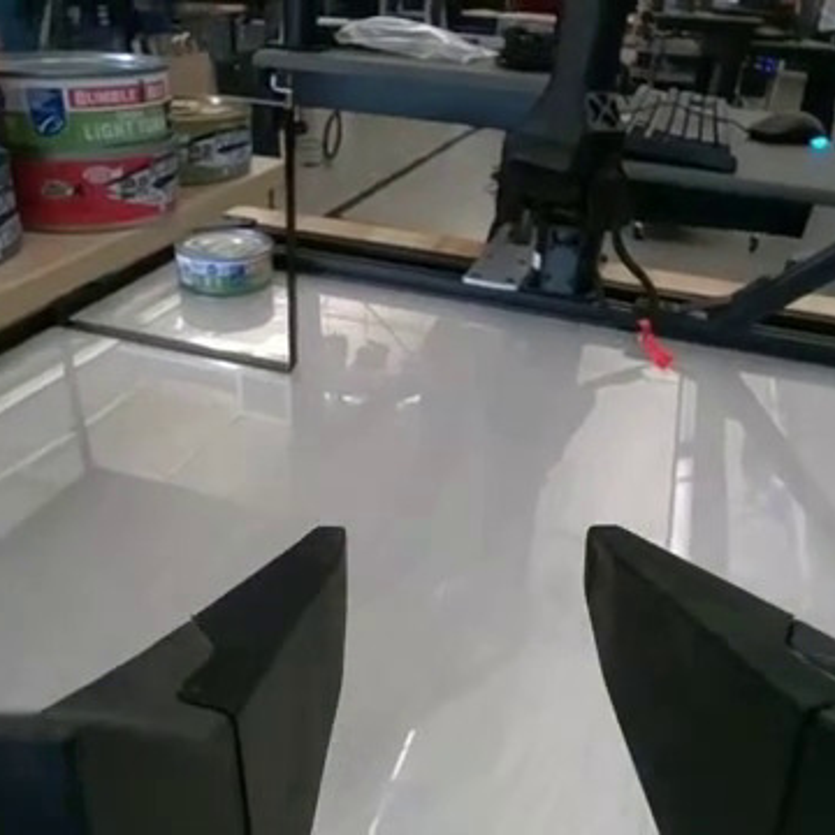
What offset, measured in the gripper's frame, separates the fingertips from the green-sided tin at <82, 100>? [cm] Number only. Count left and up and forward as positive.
(14.0, 7.6, 23.3)
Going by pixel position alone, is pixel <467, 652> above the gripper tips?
no
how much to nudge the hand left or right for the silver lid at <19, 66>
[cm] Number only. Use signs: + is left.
16.3
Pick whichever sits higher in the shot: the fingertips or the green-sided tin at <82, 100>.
the green-sided tin at <82, 100>
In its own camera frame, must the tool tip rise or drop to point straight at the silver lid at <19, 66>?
up
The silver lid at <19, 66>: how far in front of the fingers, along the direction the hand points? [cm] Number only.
23.1
